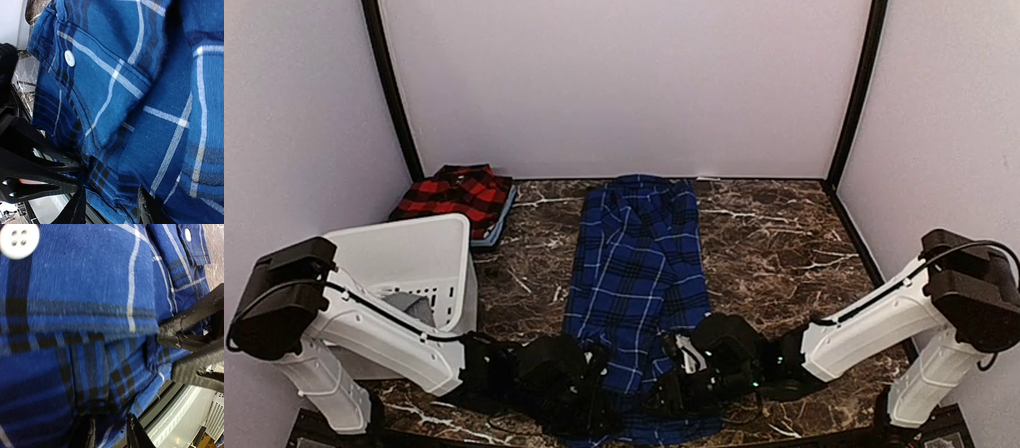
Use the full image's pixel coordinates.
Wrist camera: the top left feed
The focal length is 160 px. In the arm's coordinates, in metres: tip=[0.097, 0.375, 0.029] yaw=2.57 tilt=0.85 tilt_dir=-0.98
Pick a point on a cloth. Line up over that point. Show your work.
Cloth: at (176, 93)
Where the gripper would land: (121, 187)
Error right in the image ≈ 0.032 m
Error up in the image ≈ 0.063 m
Image right, in the arm's axes = (cos(yaw), sin(yaw)) = (cos(2.57), sin(2.57)) = (-0.841, 0.541)
Image up, in the arm's axes = (-sin(yaw), cos(yaw)) = (-0.541, -0.841)
Move = error right × image right + error up × image up = 0.032 × (-0.841, 0.541) + 0.063 × (-0.541, -0.841) = (-0.061, -0.036) m
New position = tip + move = (0.097, 0.375) + (-0.061, -0.036) = (0.036, 0.339) m
Distance to move = √((-0.061)² + (-0.036)²) = 0.071 m
Already lined up (within 0.02 m)? 0.071 ≥ 0.02, so no
